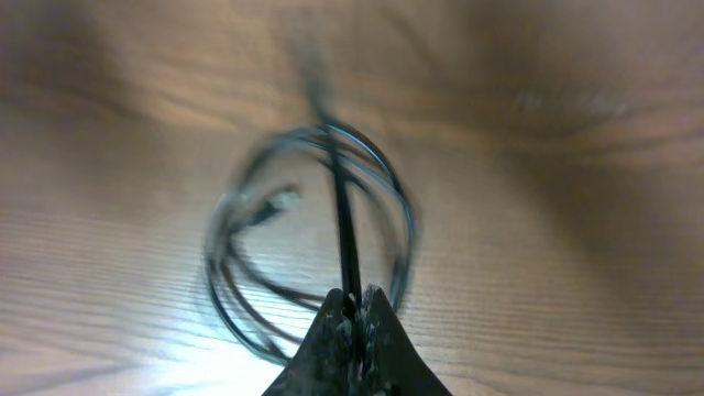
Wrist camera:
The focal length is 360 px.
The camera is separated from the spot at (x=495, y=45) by 10.6 in.
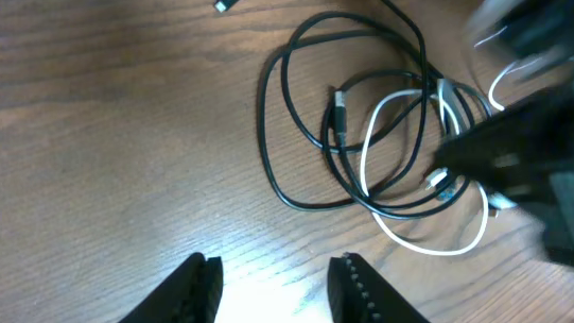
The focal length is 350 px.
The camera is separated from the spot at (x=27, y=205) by 8.5 in.
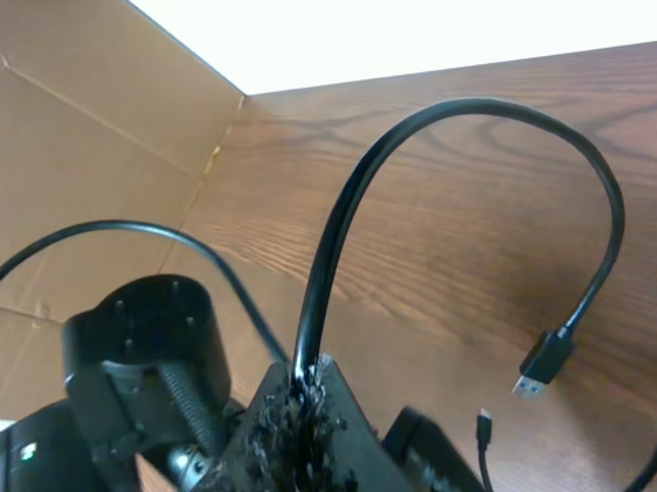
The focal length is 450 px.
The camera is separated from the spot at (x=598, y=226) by 16.9 in.
